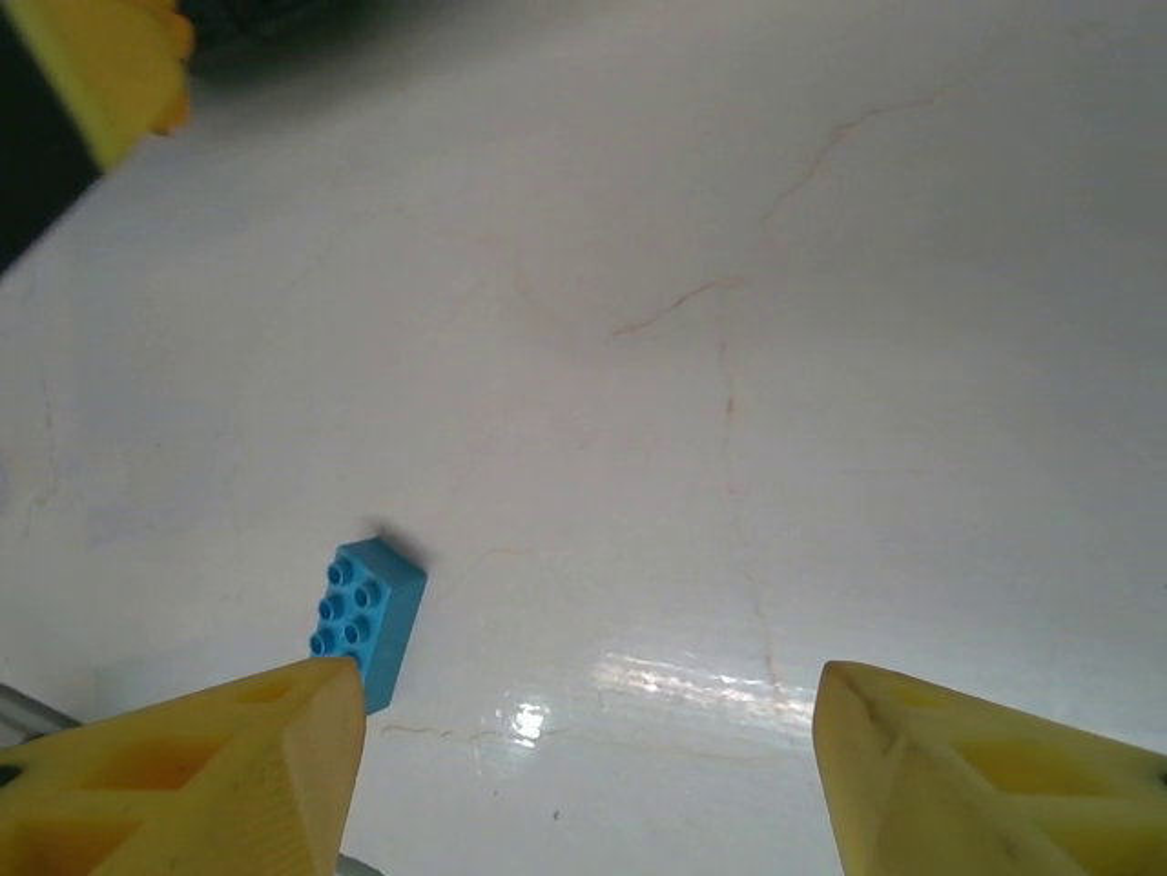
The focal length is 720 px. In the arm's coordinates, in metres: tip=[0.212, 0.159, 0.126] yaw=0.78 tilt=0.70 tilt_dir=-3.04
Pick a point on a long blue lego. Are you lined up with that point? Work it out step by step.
Long blue lego: pixel (374, 592)
Going straight down, the gripper lands at: (823, 548)
Offset right in the image: about -0.153 m
Offset up in the image: about -0.031 m
Image right, in the arm's axes = (cos(yaw), sin(yaw)) = (cos(0.78), sin(0.78)) = (0.711, 0.703)
Image up, in the arm's axes = (-sin(yaw), cos(yaw)) = (-0.703, 0.711)
Move = offset right * image right + offset up * image up = -0.153 * (0.711, 0.703) + (-0.031) * (-0.703, 0.711) = (-0.087, -0.130) m
New position = tip + move = (0.212, 0.159) + (-0.087, -0.130) = (0.125, 0.029) m
Length of the move = sqrt((-0.087)^2 + (-0.130)^2) = 0.156 m
Lined up (within 0.02 m)? 0.156 >= 0.02, so no
